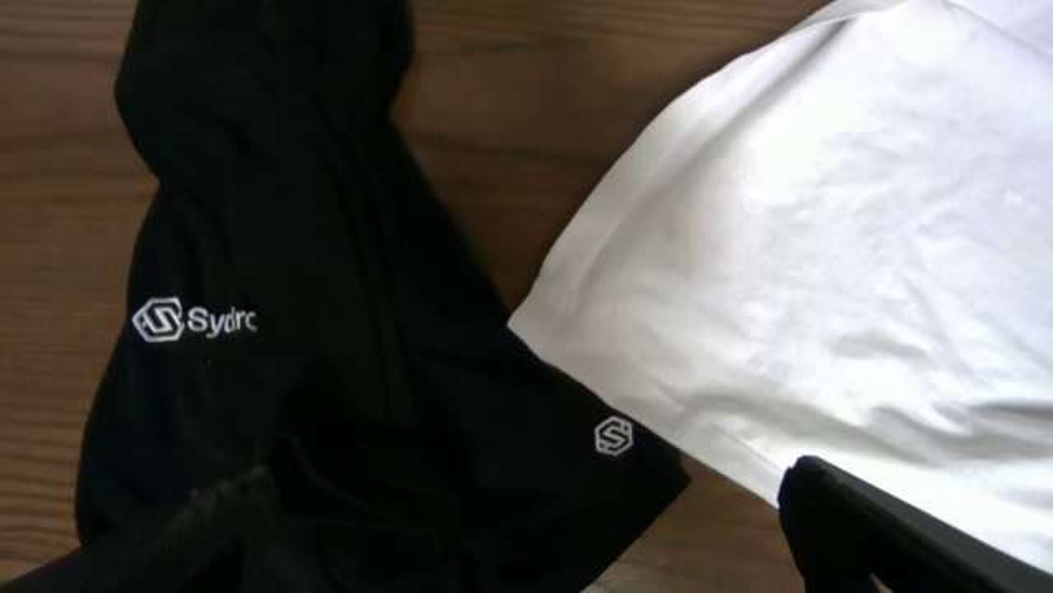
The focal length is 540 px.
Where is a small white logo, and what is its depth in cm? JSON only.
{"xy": [158, 322], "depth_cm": 25.5}
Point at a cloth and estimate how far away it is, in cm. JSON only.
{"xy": [792, 302], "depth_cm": 26.6}
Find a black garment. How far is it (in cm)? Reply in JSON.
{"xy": [320, 356], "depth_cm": 24.5}
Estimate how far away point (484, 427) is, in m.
0.247
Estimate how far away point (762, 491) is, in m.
0.252
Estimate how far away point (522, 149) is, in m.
0.283
